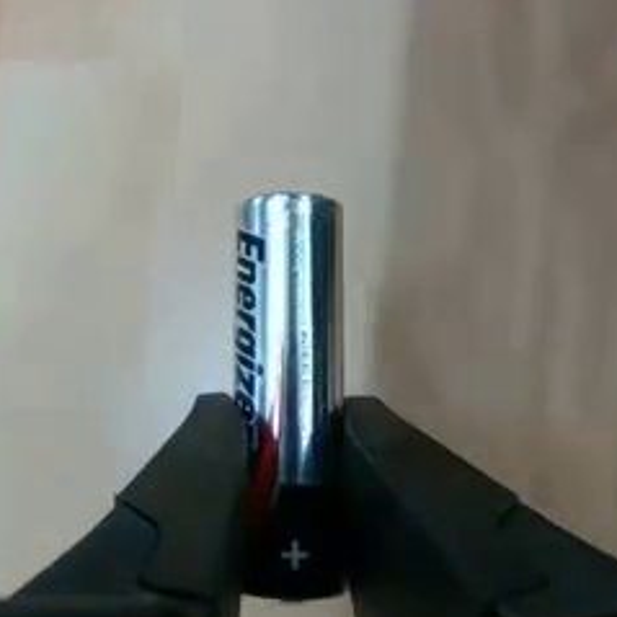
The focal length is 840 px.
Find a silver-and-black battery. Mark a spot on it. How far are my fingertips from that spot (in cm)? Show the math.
Where the fingertips would meet: at (284, 447), depth ≈ 11.0 cm
Silver-and-black battery: at (287, 385), depth ≈ 9.8 cm
Ahead = object depth - fingertip depth = 9.8 - 11.0 = -1.2 cm
Right of the fingertips ≈ -0.1 cm
Down from the fingertips ≈ -0.9 cm
Distance = sqrt(ahead^2 + right^2 + down^2) = sqrt((-1.2)^2 + (-0.1)^2 + (-0.9)^2) = 1.5 cm
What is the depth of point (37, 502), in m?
0.157
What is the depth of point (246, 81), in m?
0.158
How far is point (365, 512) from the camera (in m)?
0.083
